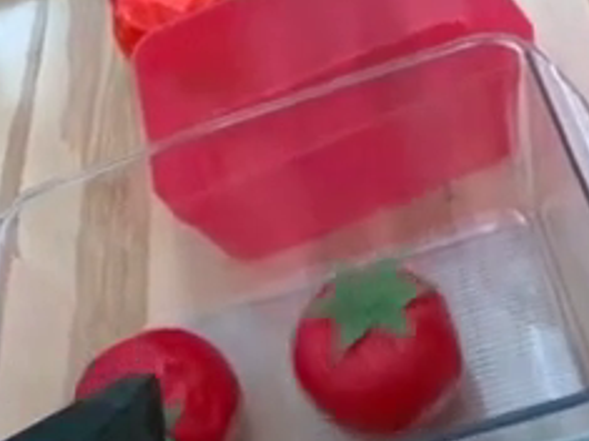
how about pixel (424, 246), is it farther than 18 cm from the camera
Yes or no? yes
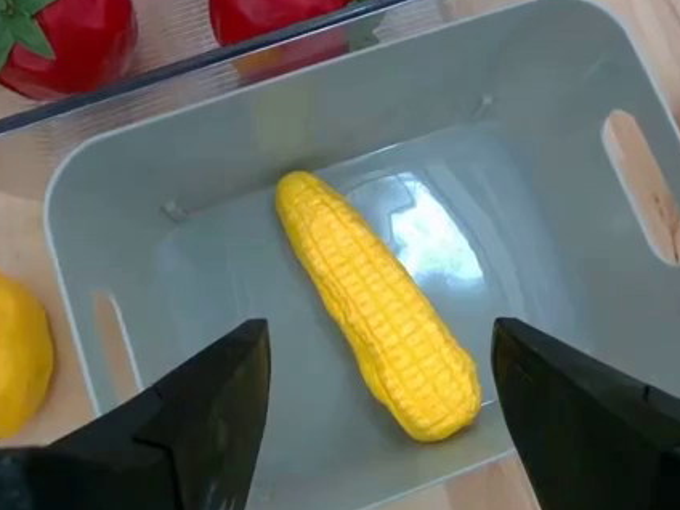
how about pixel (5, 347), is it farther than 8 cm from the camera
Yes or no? yes
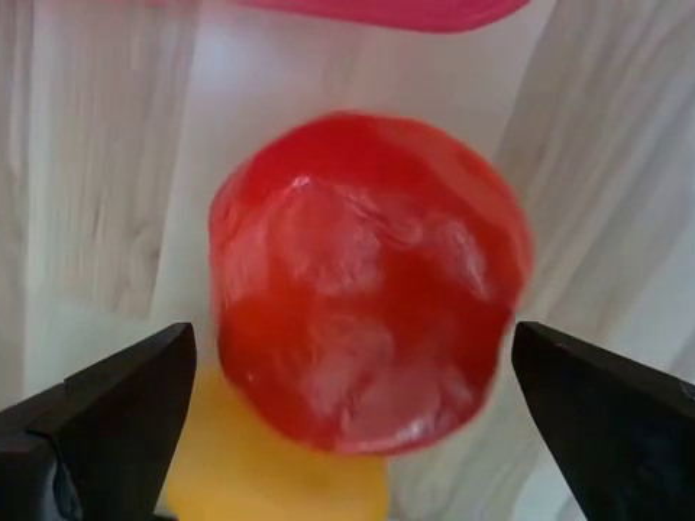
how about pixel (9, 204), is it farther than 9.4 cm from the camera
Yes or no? yes
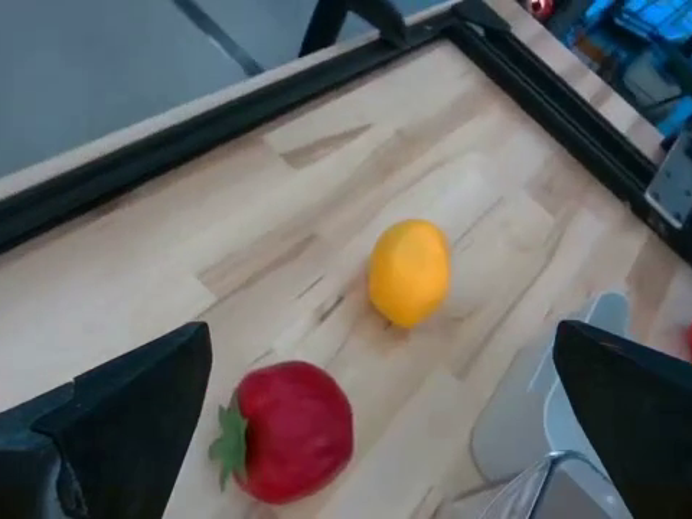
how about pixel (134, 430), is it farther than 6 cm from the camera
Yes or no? yes
